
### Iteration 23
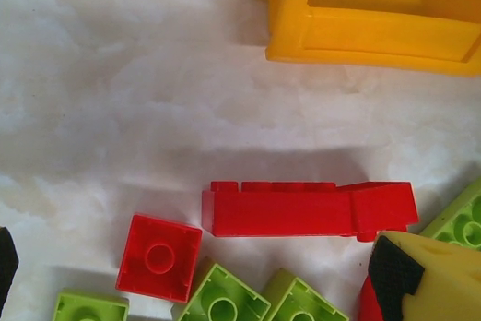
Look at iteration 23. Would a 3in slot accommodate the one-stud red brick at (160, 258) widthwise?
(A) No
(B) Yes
(B)

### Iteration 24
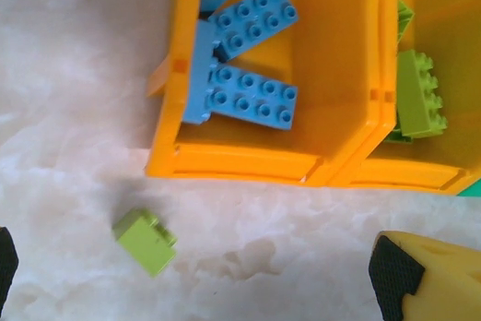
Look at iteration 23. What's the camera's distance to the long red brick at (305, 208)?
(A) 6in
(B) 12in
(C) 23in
(A)
